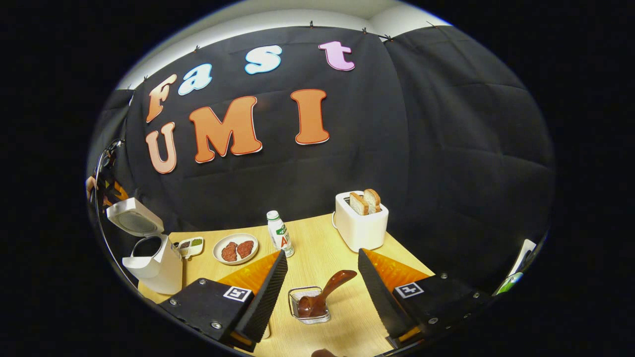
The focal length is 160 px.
Which is nearest the camera out of the spot at pixel 362,166 and the small bottle @ 279,239?
The small bottle @ 279,239.
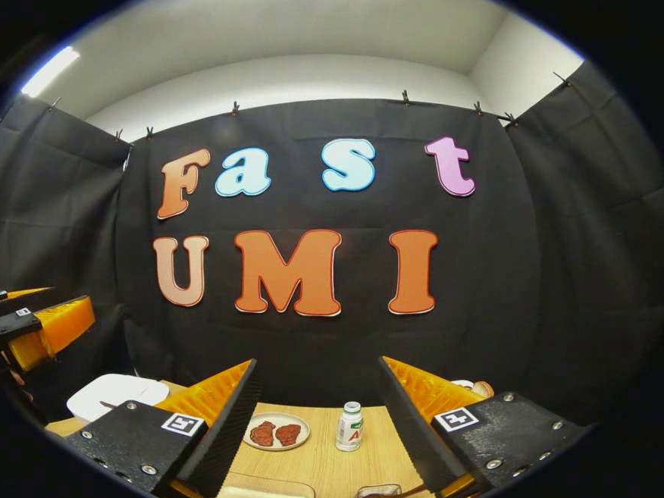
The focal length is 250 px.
Which is nearest the camera out of the small white bottle @ 348,426 and the spot at pixel 337,338?
The small white bottle @ 348,426.
